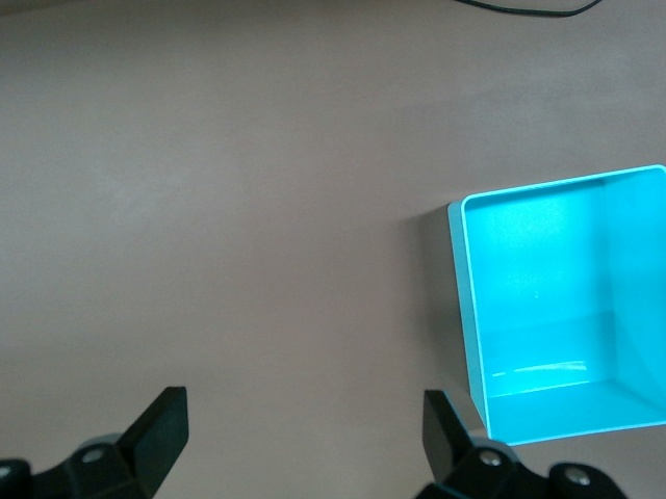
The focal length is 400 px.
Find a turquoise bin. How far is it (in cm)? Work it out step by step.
Position in the image: (560, 260)
Opposite edges: (555, 181), (587, 432)
Apparent span = sqrt((587 - 555)^2 + (432 - 181)^2) = 253 px
Real span ≈ 33.7 cm
Depth = focal length * real span / apparent span = 400 * 33.7 / 253 = 53.3 cm
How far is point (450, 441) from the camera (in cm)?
11.4
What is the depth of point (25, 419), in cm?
61.7
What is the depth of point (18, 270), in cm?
58.7
